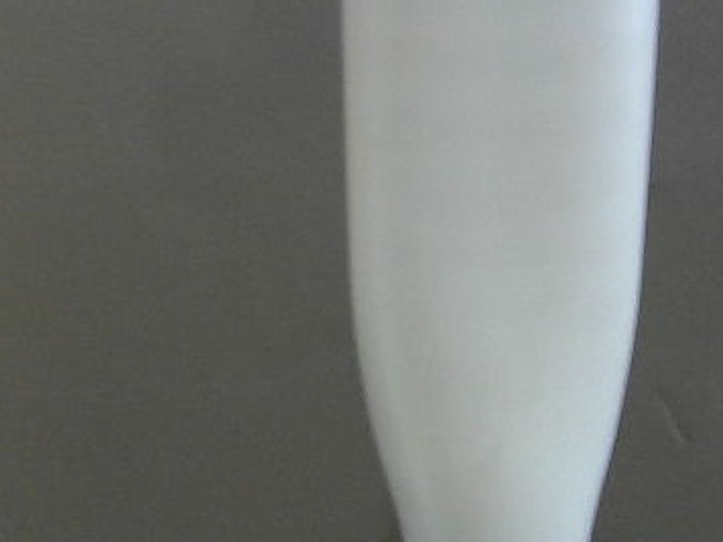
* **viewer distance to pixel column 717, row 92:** 24.9 centimetres
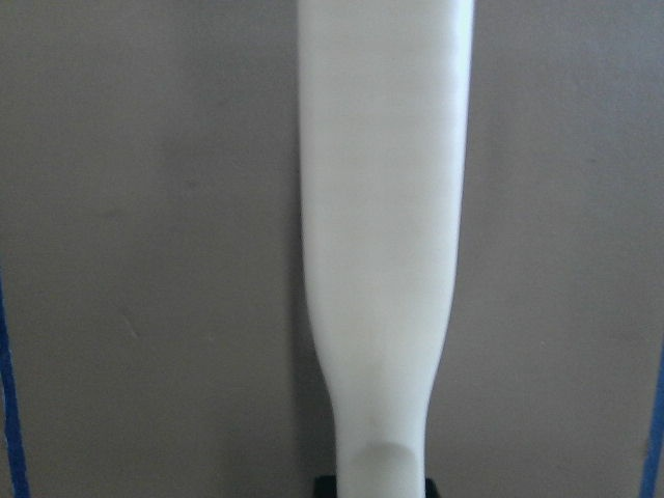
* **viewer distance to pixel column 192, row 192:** 27.1 centimetres
